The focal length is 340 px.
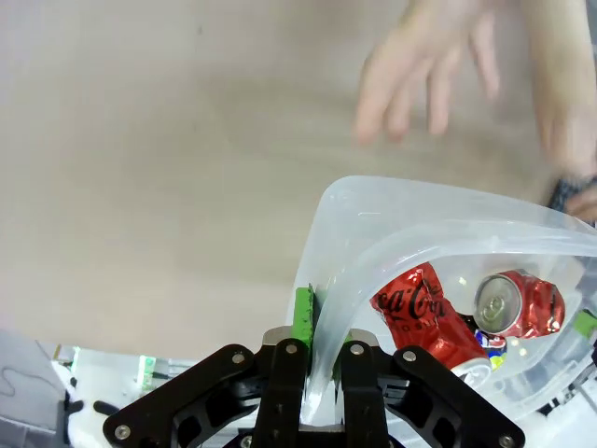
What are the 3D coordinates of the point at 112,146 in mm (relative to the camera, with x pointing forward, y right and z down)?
(295, -185, -82)

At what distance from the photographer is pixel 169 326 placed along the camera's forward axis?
1.379 feet

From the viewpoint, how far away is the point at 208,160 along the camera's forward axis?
32.5 centimetres

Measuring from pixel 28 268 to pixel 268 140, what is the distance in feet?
1.140

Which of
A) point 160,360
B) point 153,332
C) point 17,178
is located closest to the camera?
point 17,178

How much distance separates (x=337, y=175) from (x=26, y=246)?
15.30 inches

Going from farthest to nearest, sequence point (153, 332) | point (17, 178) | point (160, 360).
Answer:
point (160, 360) → point (153, 332) → point (17, 178)

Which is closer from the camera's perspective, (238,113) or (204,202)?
(238,113)

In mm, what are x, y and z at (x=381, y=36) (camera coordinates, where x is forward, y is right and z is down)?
(292, 82, -191)

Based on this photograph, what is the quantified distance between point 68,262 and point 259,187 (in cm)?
25.4

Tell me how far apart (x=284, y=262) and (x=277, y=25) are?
0.262m

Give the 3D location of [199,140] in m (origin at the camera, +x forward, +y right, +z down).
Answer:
(0.313, -0.097, -0.086)

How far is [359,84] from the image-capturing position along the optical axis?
1.030 feet

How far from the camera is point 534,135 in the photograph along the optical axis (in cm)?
38.2

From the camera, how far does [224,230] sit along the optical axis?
366 mm

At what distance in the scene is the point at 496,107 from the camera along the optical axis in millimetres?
352

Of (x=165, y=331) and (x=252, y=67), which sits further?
(x=165, y=331)

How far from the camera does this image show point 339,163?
0.353 meters

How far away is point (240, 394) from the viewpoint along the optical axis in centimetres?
10.1

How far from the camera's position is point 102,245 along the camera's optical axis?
13.54 inches

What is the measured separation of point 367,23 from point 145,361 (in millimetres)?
664

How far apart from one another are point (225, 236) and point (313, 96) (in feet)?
0.583
